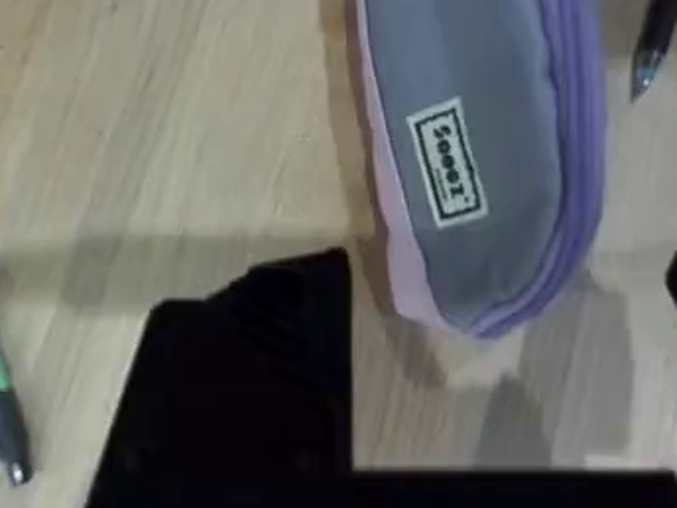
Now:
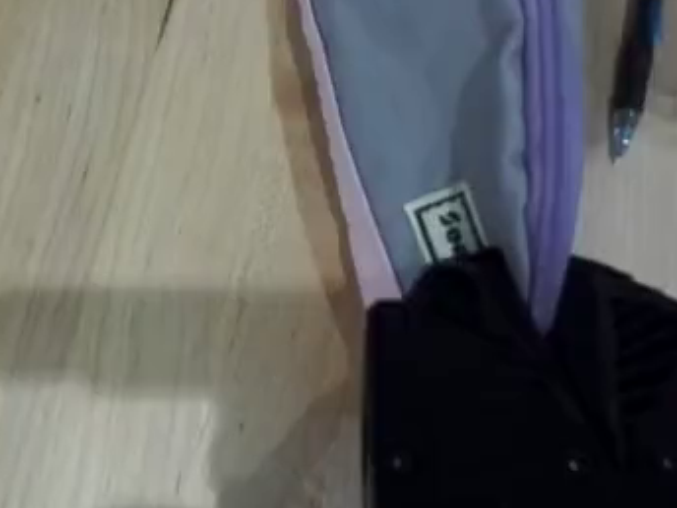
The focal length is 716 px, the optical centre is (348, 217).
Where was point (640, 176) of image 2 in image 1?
[658, 115]
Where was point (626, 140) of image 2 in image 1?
[647, 81]
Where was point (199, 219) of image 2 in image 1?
[245, 122]
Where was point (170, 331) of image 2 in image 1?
[213, 216]
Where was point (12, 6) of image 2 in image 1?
out of view
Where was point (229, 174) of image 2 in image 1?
[274, 84]
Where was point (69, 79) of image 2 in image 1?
out of view
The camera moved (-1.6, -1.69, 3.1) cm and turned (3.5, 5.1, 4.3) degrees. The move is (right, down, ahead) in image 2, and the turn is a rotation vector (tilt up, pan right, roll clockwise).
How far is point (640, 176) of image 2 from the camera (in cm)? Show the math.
Match in image 1: (658, 115)
Lens distortion: small
Without the rotation = (658, 115) rotated by (-3.5, -5.1, -4.3) degrees = (577, 142)
Parallax in x = 577 - 640 = -63 px
Pixels from centre = 577 - 348 = 229 px
Depth = (focal length * move right - pixels from centre * move ahead) / parallax = (716 * (-1.6) - 229 * 3.1) / (-63) = (-1145.6 - 709.9) / (-63) = -1855.5 / (-63) = 29.5 cm
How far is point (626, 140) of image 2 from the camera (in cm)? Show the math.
Match in image 1: (647, 81)
Lens distortion: small
Without the rotation = (647, 81) rotated by (-3.5, -5.1, -4.3) degrees = (563, 111)
Parallax in x = 563 - 626 = -63 px
Pixels from centre = 563 - 348 = 215 px
Depth = (focal length * move right - pixels from centre * move ahead) / parallax = (716 * (-1.6) - 215 * 3.1) / (-63) = (-1145.6 - 666.5) / (-63) = -1812.1 / (-63) = 28.8 cm
